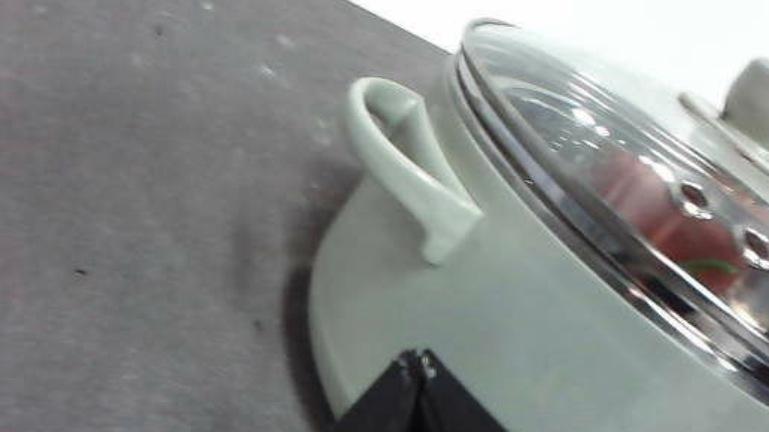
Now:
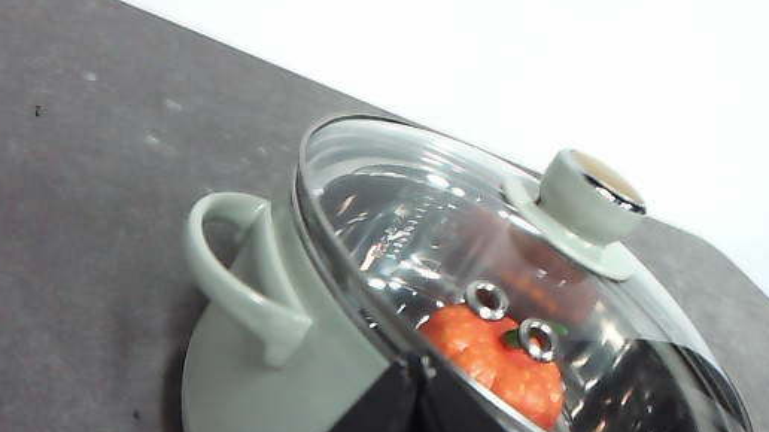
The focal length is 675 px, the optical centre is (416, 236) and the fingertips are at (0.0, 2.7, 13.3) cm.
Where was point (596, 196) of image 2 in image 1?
out of view
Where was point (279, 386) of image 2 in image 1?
[436, 286]
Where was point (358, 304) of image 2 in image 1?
[541, 191]
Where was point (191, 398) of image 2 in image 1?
[324, 303]
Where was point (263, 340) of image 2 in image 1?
[425, 227]
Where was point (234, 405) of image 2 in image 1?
[379, 308]
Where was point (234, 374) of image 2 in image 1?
[380, 274]
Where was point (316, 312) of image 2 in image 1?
[486, 201]
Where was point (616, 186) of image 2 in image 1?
out of view
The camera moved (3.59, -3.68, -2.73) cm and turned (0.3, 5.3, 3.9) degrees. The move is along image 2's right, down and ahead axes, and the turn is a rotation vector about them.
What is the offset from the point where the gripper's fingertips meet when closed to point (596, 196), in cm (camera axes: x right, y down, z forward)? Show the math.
In image 1: out of view, so can't triangulate
Depth ~ 27.4 cm
Right of the camera = (x - centre x) * depth / focal length = (596 - 416) * 27.4 / 675 = 7.3 cm
Down from the camera = (y - centre y) * depth / focal length = (196 - 236) * 27.4 / 675 = -1.6 cm
From the fingertips = (right, down, depth) - fingertips = (7.3, -1.6, 27.4) - (0.0, 2.7, 13.3) = (7.3, -4.3, 14.1) cm
Would closing now pinch that exact spot? no
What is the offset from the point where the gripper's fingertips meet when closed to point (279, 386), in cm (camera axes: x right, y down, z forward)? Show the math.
In image 1: (436, 286)
Lens distortion: small
Without the rotation = (436, 286) rotated by (-0.3, -5.3, -3.9) degrees = (377, 290)
Shift in x = 377 - 279 = 98 px
Pixels from centre = 377 - 416 = -39 px
Depth = (focal length * move right - pixels from centre * move ahead) / shift = (675 * 3.59 - (-39) * (-2.73)) / 98 = (2423.25 - 106.47) / 98 = 2316.78 / 98 = 23.6 cm
Right of the camera = (x - centre x) * depth / focal length = (279 - 416) * 23.6 / 675 = -4.8 cm
Down from the camera = (y - centre y) * depth / focal length = (386 - 236) * 23.6 / 675 = 5.2 cm
From the fingertips = (right, down, depth) - fingertips = (-4.8, 5.2, 23.6) - (0.0, 2.7, 13.3) = (-4.8, 2.5, 10.3) cm
Would closing now pinch that exact spot? no
